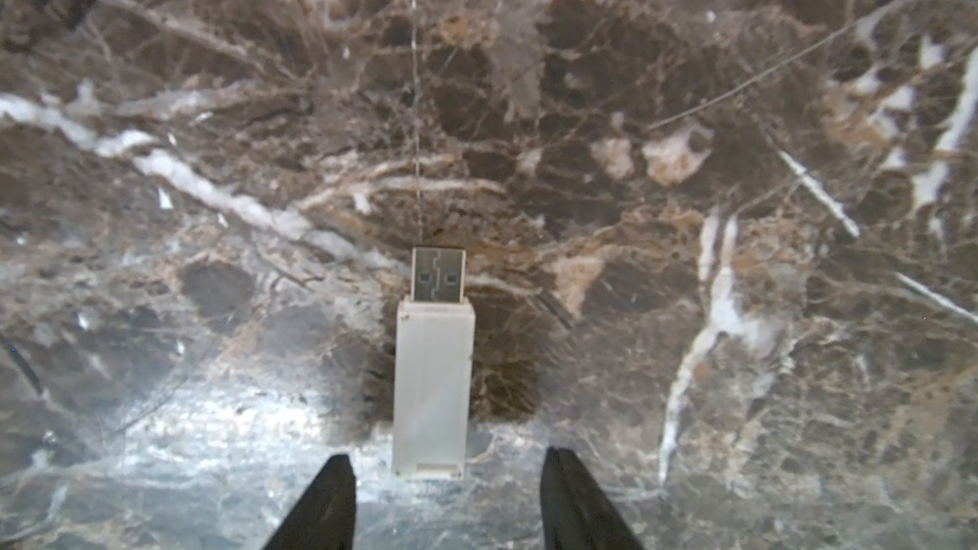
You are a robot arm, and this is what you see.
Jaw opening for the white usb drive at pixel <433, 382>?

Just about 0.7 in.

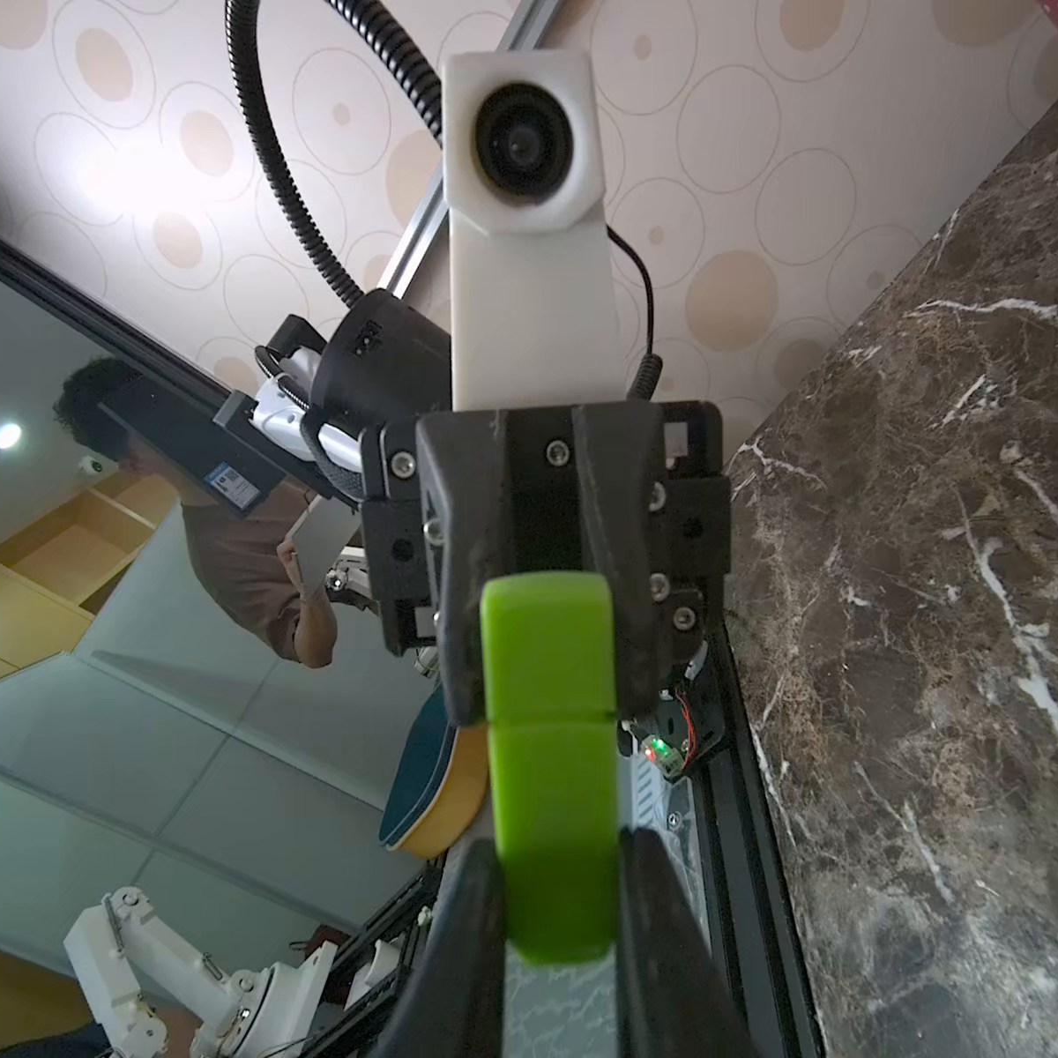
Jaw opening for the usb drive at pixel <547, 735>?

Just about 0.7 in.

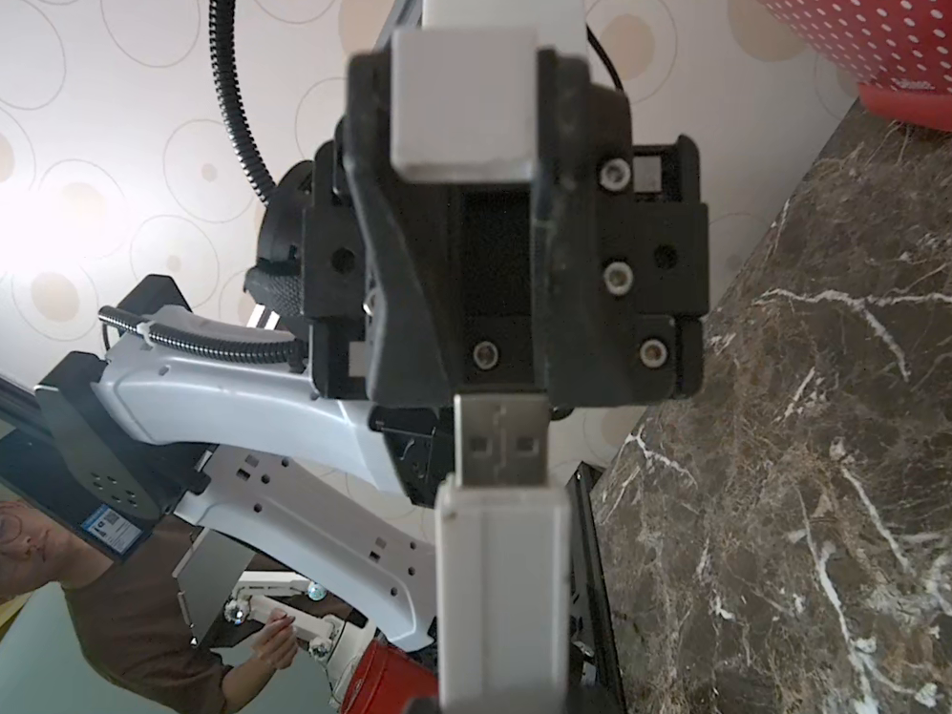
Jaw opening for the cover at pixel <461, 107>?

Just about 0.7 in.

